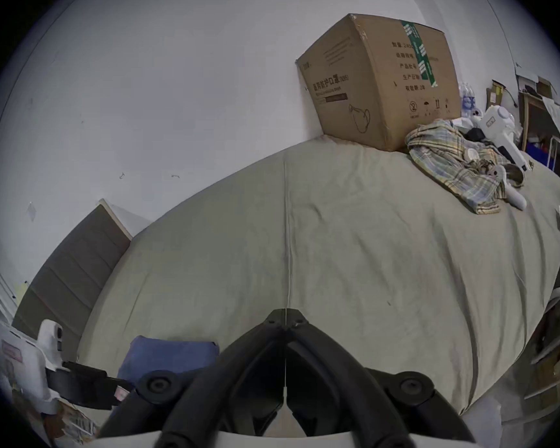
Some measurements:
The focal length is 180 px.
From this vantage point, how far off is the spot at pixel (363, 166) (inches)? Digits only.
19.3
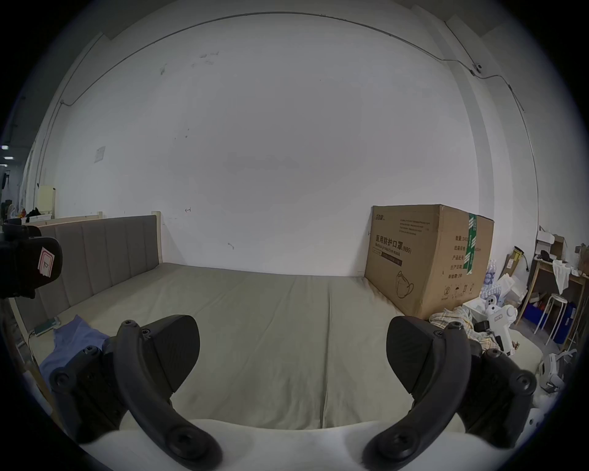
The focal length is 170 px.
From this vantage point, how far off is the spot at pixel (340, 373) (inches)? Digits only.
13.9
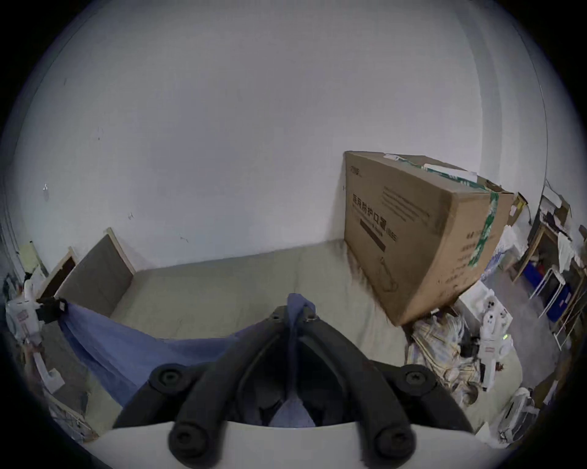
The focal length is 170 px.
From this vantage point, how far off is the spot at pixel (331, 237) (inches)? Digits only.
39.0
